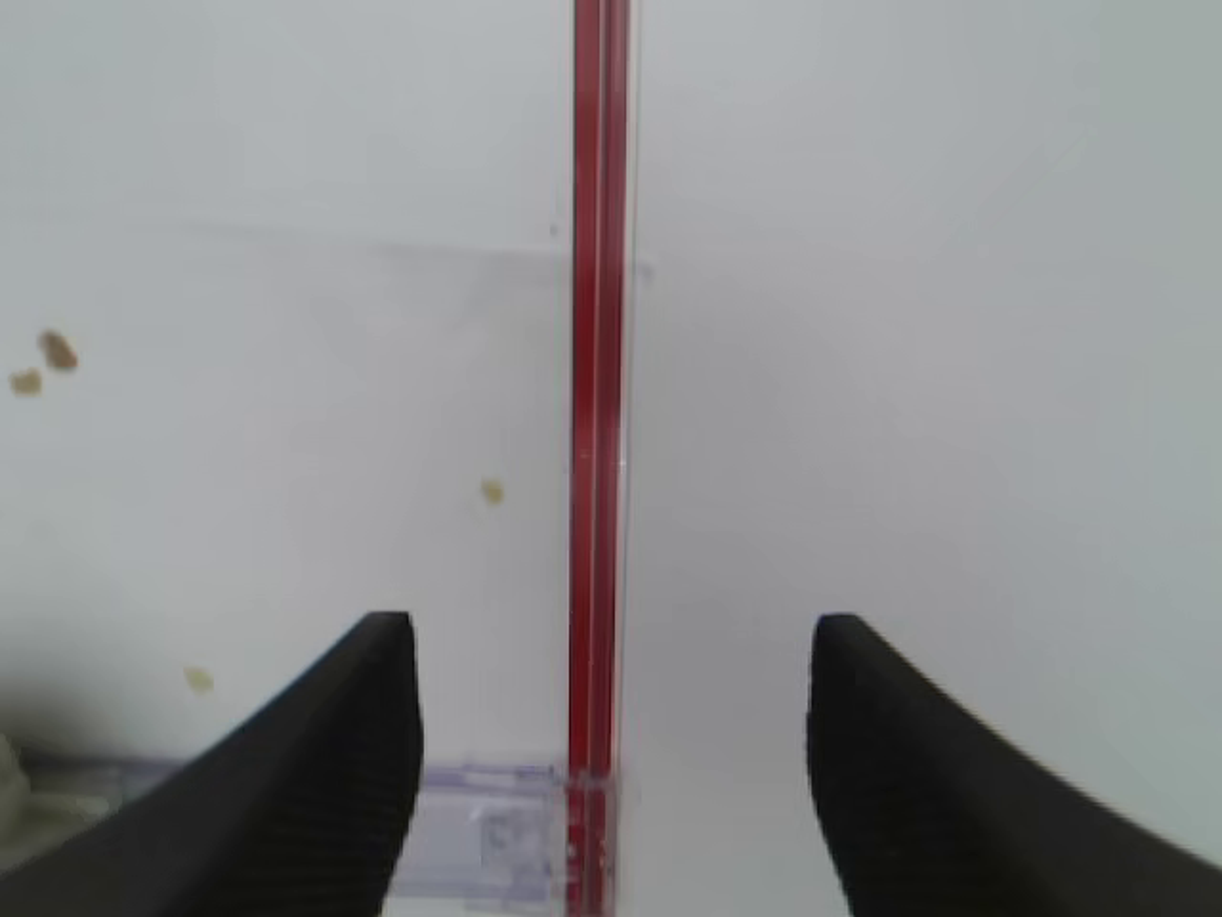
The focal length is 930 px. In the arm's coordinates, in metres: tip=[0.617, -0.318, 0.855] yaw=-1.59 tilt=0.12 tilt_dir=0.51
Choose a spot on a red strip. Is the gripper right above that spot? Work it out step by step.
Red strip: pixel (600, 115)
Where the gripper would land: (636, 475)
Gap right in the image ≈ -0.008 m
Gap up in the image ≈ 0.074 m
Image right, in the arm's axes = (cos(yaw), sin(yaw)) = (cos(-1.59), sin(-1.59)) = (-0.019, -1.000)
Image up, in the arm's axes = (-sin(yaw), cos(yaw)) = (1.000, -0.019)
Move = gap right × image right + gap up × image up = -0.008 × (-0.019, -1.000) + 0.074 × (1.000, -0.019) = (0.074, 0.007) m
Target = tip + move = (0.617, -0.318) + (0.074, 0.007) = (0.691, -0.311) m
Length of the move = √(0.074² + 0.007²) = 0.074 m
Lined up (within 0.02 m)? 0.074 ≥ 0.02, so no
